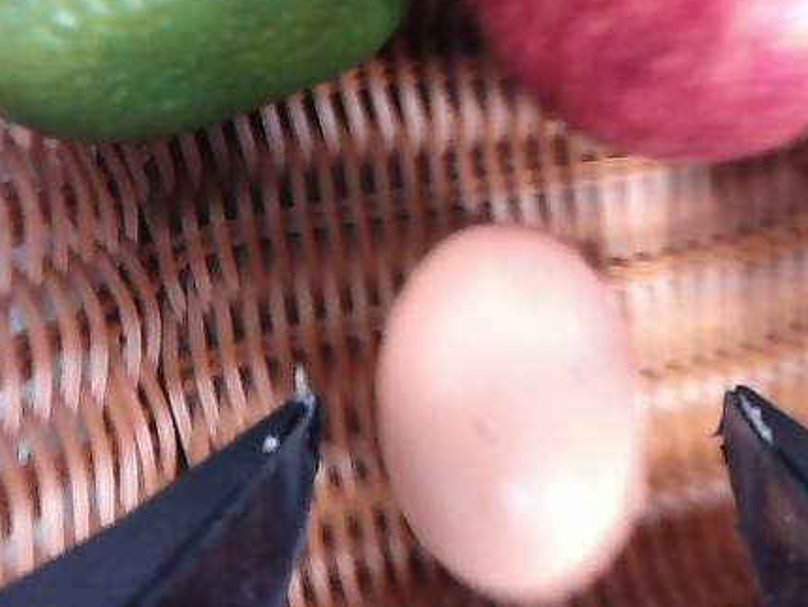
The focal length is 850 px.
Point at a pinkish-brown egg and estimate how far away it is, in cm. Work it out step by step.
Position in the image: (510, 408)
Endpoints: (501, 227), (518, 602)
Apparent size = √((518 - 501)² + (602 - 227)²) = 375 px
Physical size ≈ 5.7 cm
Distance = focal length × physical size / apparent size = 850 × 5.7 / 375 = 12.9 cm
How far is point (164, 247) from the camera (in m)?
0.160
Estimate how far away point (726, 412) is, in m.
0.124
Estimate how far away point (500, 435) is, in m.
0.124
